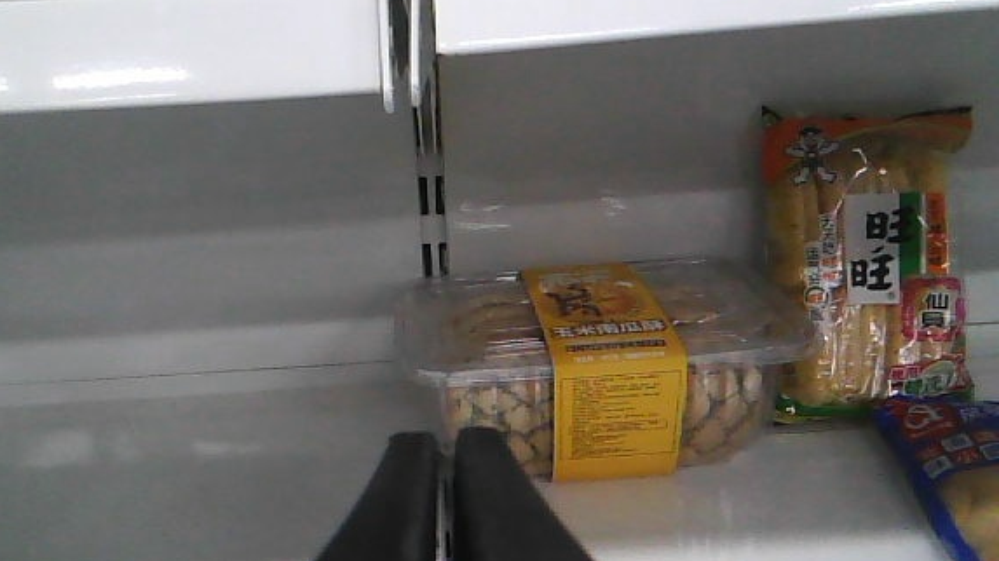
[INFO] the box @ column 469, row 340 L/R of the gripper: Right.
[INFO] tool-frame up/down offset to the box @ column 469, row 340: 5.7 inches down.
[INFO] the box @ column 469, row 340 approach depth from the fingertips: 13.9 inches.
